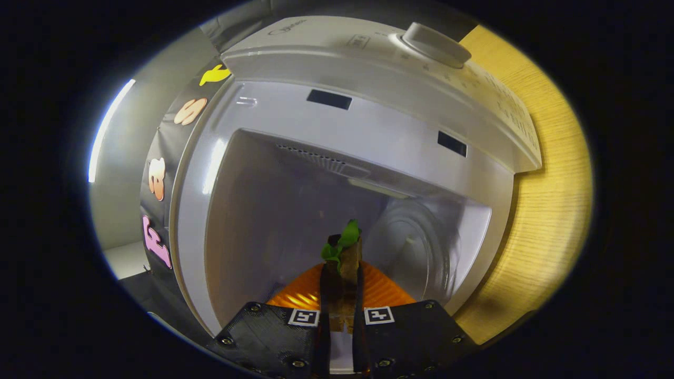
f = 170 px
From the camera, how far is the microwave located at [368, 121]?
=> 84 millimeters.
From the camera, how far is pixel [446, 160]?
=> 89 millimeters.
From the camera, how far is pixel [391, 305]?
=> 75 millimeters.
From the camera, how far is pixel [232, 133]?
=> 76 millimeters.
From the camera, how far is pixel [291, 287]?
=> 94 millimeters.
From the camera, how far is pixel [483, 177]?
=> 90 millimeters.
